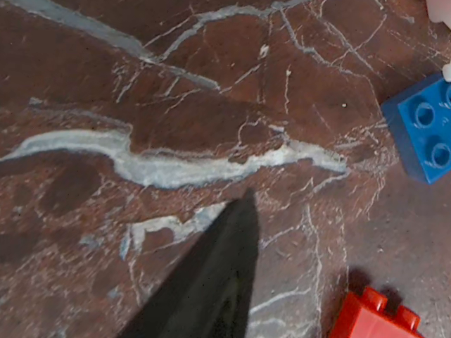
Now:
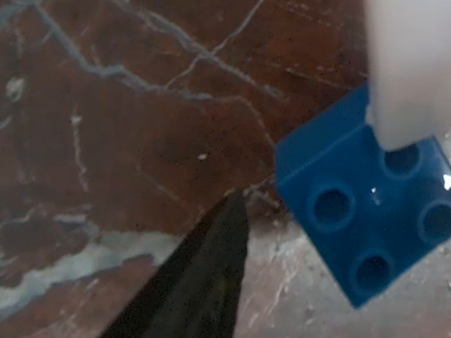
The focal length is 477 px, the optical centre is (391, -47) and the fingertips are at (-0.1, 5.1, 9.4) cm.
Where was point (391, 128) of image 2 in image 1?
out of view
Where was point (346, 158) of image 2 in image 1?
[430, 95]
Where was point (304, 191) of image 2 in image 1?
[412, 107]
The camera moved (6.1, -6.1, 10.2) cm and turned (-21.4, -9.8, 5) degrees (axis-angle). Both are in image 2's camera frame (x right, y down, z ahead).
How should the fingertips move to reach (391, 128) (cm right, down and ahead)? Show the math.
Same point in image 1: out of view, so can't triangulate
Estimated depth ~ 7.7 cm
Right of the camera ~ 0.0 cm
Down from the camera ~ 2.6 cm
Offset = (right, down, depth) - fingertips = (0.0, 2.6, 7.7) - (-0.1, 5.1, 9.4) = (0.1, -2.5, -1.7) cm
If I closed now, would that point be between the fingertips? no
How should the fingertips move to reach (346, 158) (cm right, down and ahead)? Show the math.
Same point in image 1: (430, 95)
Lens distortion: small
Corrected for the turn = (430, 95) rotated by (21.4, 9.8, -5) degrees = (516, -93)
Parallax in y = -93 - 158 = -251 px
Pixels from centre = -93 - (-47) = -46 px
Depth = (focal length * move down - pixels from centre * move ahead) / parallax = (477 * (-6.1) - (-46) * 10.2) / (-251) = (-2909.7 - (-469.2)) / (-251) = -2440.5 / (-251) = 9.7 cm
Right of the camera ~ -0.9 cm
Down from the camera ~ 3.9 cm
Offset = (right, down, depth) - fingertips = (-0.9, 3.9, 9.7) - (-0.1, 5.1, 9.4) = (-0.8, -1.2, 0.3) cm
If I closed now, would that point be between the fingertips? maybe
